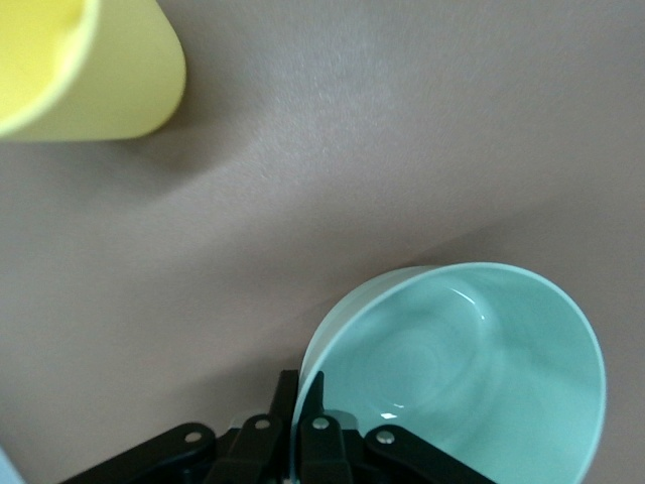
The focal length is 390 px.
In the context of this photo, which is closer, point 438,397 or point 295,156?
point 295,156

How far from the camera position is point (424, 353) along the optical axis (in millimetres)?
187

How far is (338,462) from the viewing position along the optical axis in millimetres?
93

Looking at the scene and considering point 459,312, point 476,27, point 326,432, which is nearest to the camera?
point 326,432

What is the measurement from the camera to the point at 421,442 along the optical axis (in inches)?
4.26

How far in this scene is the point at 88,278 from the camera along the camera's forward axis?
179mm

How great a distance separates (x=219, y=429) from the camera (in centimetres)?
19.1

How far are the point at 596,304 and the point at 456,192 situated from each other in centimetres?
8.5

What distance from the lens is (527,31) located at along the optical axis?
161mm

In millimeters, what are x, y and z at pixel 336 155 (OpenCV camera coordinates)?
(5, -39, 169)

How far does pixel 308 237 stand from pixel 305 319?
0.038 m

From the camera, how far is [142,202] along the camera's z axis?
0.173 metres

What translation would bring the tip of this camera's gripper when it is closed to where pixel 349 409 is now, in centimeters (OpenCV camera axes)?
(2.2, 1.7, 2.3)

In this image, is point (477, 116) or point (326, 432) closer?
point (326, 432)

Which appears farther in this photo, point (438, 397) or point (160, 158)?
point (438, 397)

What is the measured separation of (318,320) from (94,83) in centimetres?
12.6

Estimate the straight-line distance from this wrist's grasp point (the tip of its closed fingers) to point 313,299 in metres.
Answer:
0.041

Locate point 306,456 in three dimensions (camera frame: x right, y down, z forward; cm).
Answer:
(-0.5, 5.3, 9.7)

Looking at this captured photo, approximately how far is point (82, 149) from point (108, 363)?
100 mm

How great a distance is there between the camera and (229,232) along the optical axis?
0.175 m

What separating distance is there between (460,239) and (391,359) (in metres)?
0.065

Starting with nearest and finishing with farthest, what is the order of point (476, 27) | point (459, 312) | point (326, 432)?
point (326, 432) < point (476, 27) < point (459, 312)

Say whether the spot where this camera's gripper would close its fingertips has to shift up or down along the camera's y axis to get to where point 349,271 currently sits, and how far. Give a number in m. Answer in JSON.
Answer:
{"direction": "up", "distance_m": 0.051}

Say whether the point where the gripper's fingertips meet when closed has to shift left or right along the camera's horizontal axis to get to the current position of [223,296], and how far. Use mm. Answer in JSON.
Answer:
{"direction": "left", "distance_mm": 37}

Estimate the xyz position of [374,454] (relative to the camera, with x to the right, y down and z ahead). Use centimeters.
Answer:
(1.3, 5.6, 10.6)

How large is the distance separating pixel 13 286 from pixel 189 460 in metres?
0.138

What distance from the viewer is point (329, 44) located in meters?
0.162
